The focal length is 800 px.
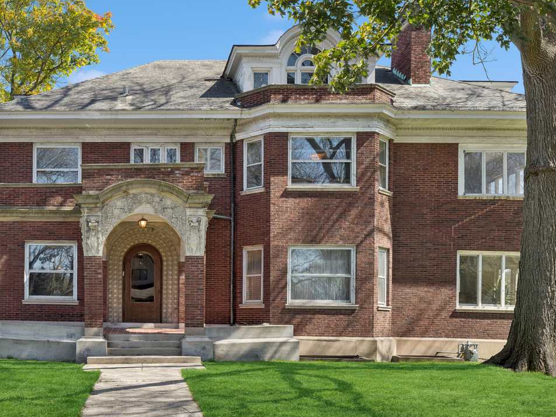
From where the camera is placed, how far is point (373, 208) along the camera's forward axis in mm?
21056

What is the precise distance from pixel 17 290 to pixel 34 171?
3333 mm

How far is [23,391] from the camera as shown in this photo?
12771 mm

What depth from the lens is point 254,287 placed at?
21671 mm

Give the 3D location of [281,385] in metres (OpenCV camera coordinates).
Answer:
(0.06, 3.00, 13.65)

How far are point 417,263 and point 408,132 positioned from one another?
3.58 meters

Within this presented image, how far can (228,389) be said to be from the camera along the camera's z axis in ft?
43.5

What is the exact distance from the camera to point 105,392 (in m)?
13.4

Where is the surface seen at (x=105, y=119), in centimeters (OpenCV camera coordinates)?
(-475, -245, 2165)

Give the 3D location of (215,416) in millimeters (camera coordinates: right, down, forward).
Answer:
(-850, 2828, 10910)

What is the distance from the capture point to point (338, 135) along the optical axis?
21.2 metres

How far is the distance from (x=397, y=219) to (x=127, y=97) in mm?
8427

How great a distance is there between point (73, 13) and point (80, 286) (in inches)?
642

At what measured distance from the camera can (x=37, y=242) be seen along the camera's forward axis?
69.7 ft

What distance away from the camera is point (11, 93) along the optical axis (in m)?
35.4

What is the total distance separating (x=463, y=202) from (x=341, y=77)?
6.66 meters

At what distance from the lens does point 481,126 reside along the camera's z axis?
22.0 meters

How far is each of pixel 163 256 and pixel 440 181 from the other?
7954 mm
